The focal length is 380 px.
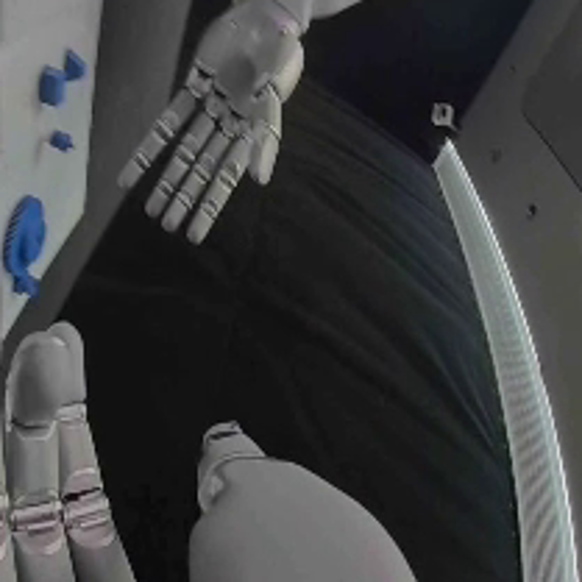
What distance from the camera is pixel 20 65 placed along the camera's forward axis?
213mm

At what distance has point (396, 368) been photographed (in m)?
1.339

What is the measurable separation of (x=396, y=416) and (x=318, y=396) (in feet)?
1.084

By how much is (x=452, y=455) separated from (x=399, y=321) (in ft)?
1.452

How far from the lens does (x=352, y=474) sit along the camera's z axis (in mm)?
973

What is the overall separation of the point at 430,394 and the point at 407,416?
0.200 m

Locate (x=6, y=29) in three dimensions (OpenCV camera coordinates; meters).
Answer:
(-0.163, -0.153, 0.184)

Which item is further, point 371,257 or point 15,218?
point 371,257

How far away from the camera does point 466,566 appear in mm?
1089

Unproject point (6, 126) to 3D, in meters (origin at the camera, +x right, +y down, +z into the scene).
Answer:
(-0.192, -0.112, 0.218)

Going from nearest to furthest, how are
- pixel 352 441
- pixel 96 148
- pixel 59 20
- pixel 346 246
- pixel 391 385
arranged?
pixel 59 20, pixel 96 148, pixel 352 441, pixel 391 385, pixel 346 246

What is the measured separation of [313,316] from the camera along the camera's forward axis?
1208 millimetres

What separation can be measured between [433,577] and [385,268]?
37.54 inches

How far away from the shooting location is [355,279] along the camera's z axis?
4.799 feet

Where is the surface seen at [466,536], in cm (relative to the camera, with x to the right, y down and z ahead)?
(65.2, 60.8, 116.4)

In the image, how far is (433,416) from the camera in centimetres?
133.9

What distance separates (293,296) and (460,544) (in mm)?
859

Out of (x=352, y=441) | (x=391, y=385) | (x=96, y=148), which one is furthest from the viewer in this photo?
(x=391, y=385)

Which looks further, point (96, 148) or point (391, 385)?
point (391, 385)

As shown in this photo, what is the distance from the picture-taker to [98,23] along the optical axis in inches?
12.67

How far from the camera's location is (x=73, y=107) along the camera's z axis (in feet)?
1.065

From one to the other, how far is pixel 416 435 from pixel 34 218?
4.011 ft
